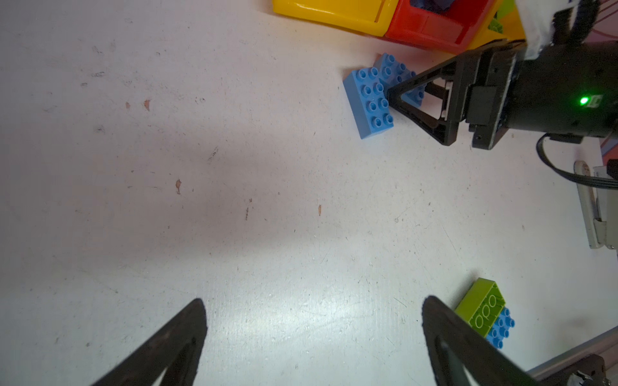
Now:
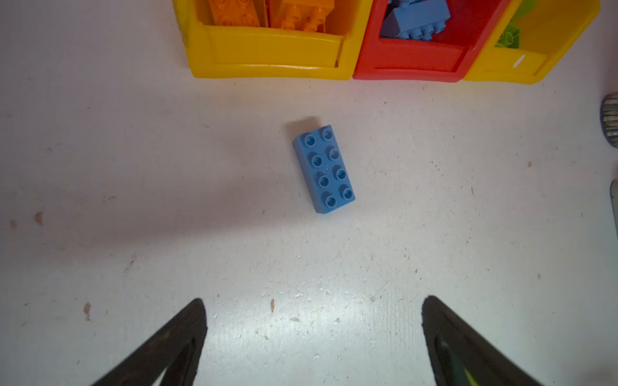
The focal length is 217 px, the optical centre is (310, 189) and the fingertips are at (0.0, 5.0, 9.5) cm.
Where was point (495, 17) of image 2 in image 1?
[489, 4]
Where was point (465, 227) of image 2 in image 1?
[465, 176]
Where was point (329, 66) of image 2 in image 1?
[371, 20]
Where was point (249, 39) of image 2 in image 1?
out of view
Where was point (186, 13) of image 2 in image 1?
out of view
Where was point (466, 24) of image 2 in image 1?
[467, 9]
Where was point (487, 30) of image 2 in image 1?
[484, 12]
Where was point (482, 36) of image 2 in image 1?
[481, 17]
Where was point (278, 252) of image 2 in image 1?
[325, 168]
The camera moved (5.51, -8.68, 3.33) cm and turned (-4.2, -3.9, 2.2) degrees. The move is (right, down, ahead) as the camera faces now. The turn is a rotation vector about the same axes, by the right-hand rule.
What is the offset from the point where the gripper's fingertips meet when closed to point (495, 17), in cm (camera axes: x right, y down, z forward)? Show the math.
Match in image 1: (489, 4)
Lens distortion: small, but non-square pixels can throw off triangulation
Estimated depth ~ 17.8 cm
Right of the camera ~ 15.3 cm
Down from the camera ~ -13.3 cm
Offset = (right, down, depth) - fingertips = (15.3, -13.3, 17.8) - (0.0, 5.0, 9.5) = (15.3, -18.3, 8.3) cm
If I closed now, would that point be between the fingertips? no
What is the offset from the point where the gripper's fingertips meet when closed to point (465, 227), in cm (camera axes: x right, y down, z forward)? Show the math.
Match in image 1: (465, 176)
Lens distortion: small
With the camera's turn undone = (465, 176) rotated by (4.2, 3.9, -2.2) degrees = (489, 152)
Disparity in y = 152 - 227 = -75 px
Pixels from centre = 152 - 189 = -37 px
Depth = (focal length * move down - pixels from centre * move ahead) / disparity = (217 * (-8.68) - (-37) * 3.33) / (-75) = (-1883.56 - (-123.21)) / (-75) = -1760.35 / (-75) = 23.5 cm
Right of the camera ~ 16.9 cm
Down from the camera ~ 3.9 cm
Offset = (right, down, depth) - fingertips = (16.9, 3.9, 23.5) - (0.0, 5.0, 9.5) = (16.9, -1.1, 14.0) cm
If I closed now, would that point be between the fingertips? no
